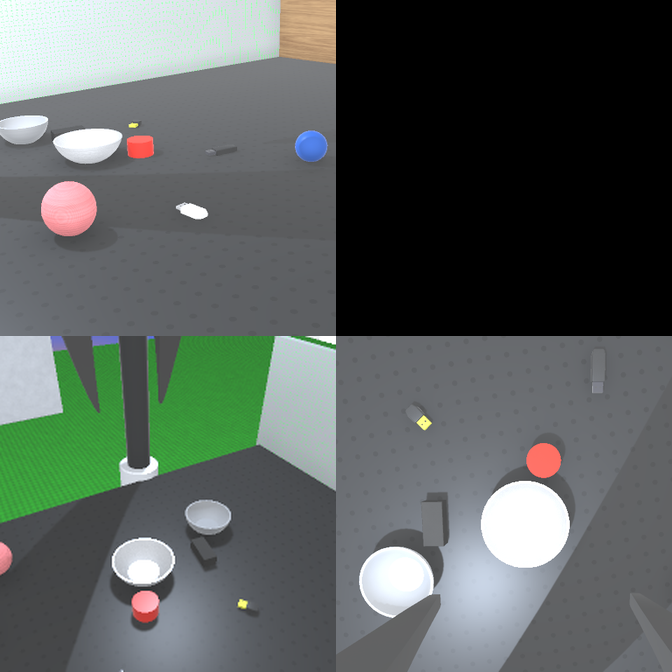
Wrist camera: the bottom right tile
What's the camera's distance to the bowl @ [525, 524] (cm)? 42.0
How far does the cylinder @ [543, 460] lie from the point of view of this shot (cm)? 38.9
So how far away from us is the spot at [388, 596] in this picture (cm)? 43.9
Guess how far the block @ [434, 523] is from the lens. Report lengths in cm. 41.5
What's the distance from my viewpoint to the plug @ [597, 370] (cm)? 38.5
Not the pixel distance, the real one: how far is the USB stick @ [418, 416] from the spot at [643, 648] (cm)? 40.1
